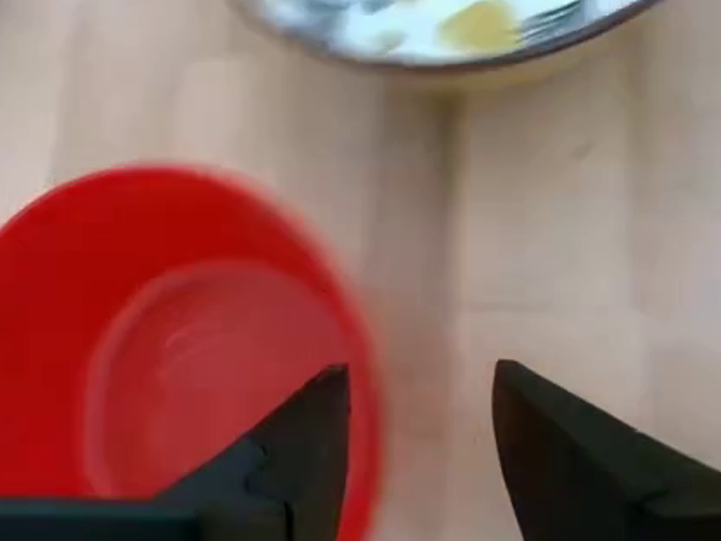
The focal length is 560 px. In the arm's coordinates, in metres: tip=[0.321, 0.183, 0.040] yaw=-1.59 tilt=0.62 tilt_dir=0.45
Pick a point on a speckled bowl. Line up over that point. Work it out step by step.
Speckled bowl: at (429, 11)
Spot straight below the gripper: (450, 387)
Gap right in the image ~ 0.000 m
Gap up in the image ~ 0.100 m
Image right, in the arm's axes = (cos(yaw), sin(yaw)) = (cos(-1.59), sin(-1.59)) = (-0.019, -1.000)
Image up, in the arm's axes = (-sin(yaw), cos(yaw)) = (1.000, -0.019)
Move = gap right * image right + gap up * image up = 0.000 * (-0.019, -1.000) + 0.100 * (1.000, -0.019) = (0.100, -0.002) m
New position = tip + move = (0.321, 0.183) + (0.100, -0.002) = (0.421, 0.181) m
Length of the move = sqrt(0.100**2 + (-0.002)**2) = 0.100 m
Lined up to begin with (within 0.02 m)? 0.100 >= 0.02, so no
